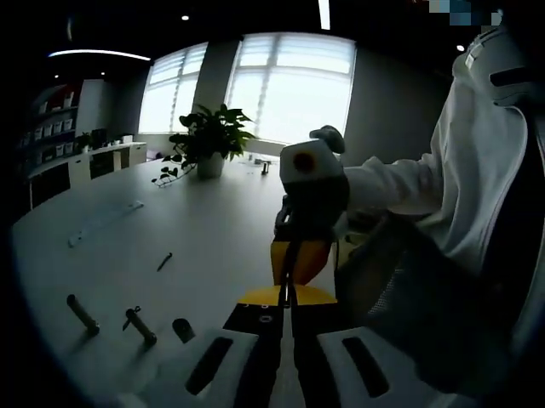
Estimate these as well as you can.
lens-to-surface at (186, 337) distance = 0.12 m
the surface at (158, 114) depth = 2.63 m
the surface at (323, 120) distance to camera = 2.17 m
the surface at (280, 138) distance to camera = 2.37 m
